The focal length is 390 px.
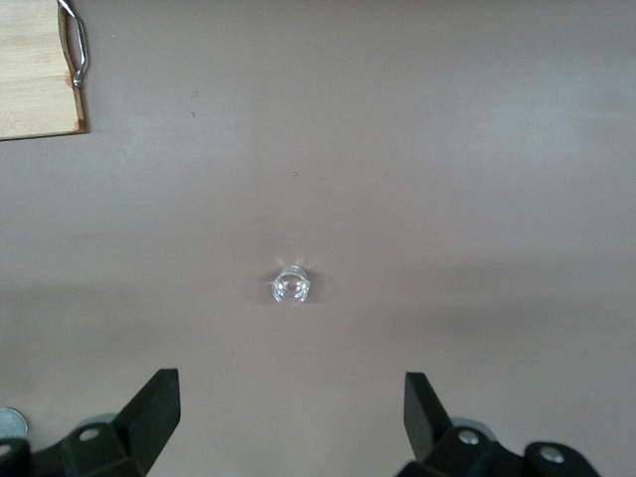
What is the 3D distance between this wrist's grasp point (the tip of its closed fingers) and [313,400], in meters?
0.484

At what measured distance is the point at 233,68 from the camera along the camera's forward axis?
53.5 cm

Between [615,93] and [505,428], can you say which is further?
[505,428]

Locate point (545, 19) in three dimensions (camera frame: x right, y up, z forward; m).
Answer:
(0.309, 0.303, 0.523)

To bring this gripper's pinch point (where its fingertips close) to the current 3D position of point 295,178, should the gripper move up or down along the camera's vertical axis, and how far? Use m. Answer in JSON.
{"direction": "up", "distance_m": 0.149}

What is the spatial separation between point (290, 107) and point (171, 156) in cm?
18.6

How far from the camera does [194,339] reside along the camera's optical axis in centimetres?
59.4

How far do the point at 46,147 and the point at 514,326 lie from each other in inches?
29.34

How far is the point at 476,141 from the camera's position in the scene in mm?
548

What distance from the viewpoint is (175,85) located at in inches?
21.21

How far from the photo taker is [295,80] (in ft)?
1.762

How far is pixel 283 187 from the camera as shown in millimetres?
559

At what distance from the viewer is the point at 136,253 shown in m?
0.575

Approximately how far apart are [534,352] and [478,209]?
243 mm

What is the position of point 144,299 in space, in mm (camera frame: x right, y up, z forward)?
(-269, -91, 585)

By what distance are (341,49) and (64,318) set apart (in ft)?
1.896

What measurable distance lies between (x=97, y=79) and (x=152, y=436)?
0.565m

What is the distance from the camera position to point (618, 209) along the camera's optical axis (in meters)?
0.561

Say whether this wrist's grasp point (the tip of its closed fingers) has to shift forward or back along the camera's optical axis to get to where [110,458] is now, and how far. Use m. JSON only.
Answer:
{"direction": "back", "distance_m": 0.062}

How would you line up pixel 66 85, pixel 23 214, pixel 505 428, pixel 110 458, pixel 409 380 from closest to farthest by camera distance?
1. pixel 110 458
2. pixel 409 380
3. pixel 66 85
4. pixel 23 214
5. pixel 505 428

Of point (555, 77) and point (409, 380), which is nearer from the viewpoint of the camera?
point (409, 380)

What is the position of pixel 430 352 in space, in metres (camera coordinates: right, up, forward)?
(0.171, -0.174, 0.594)

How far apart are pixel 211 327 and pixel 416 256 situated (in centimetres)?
33.1

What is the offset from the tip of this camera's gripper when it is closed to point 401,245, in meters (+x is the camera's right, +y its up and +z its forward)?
(0.132, 0.051, 0.407)

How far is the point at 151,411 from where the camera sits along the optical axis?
0.125 meters

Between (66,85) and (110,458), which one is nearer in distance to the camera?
(110,458)

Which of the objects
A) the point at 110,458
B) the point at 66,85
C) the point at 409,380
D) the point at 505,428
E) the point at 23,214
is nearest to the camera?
the point at 110,458
